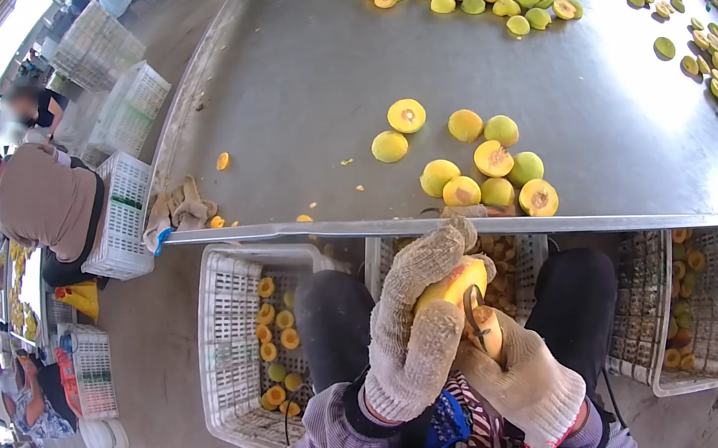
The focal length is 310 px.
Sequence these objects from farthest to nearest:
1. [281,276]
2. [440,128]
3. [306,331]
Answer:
[281,276]
[440,128]
[306,331]

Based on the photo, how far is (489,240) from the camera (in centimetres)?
77.6

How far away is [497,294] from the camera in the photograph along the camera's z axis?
2.494 feet

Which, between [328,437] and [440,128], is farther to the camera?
[440,128]

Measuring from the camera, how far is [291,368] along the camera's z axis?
862mm

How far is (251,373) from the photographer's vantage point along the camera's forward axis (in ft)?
2.825

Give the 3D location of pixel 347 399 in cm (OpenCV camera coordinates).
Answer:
(-1.4, 15.6, 24.3)

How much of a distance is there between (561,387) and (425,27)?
0.704 metres

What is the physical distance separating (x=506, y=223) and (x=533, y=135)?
193 millimetres

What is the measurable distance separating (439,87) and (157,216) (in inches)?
26.48

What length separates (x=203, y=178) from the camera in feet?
2.123

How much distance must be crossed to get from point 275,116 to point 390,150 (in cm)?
28.3

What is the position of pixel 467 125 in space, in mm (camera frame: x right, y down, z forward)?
(175, -165, 468)

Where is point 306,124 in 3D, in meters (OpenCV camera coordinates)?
(-0.110, -0.199, 0.592)

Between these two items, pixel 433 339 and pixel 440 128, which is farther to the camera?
pixel 440 128

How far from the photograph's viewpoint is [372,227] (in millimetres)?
440

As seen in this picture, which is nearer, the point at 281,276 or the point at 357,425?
the point at 357,425

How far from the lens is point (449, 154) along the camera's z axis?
0.491 m

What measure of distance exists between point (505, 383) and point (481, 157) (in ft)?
1.164

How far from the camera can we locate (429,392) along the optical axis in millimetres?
179

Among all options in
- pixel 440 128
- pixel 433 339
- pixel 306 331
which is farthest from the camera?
pixel 440 128

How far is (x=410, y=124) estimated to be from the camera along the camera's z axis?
1.599ft

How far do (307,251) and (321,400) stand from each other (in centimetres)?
40.1
